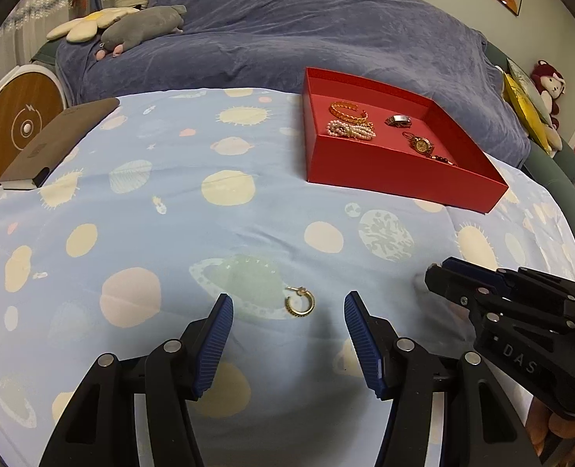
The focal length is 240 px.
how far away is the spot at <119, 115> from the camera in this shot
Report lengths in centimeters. 26.5cm
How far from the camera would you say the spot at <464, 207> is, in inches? 8.7in
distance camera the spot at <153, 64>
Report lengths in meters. 0.588m
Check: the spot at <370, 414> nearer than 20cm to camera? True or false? true
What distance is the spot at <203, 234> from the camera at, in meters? 0.163m
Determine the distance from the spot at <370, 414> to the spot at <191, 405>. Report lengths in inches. 3.9in
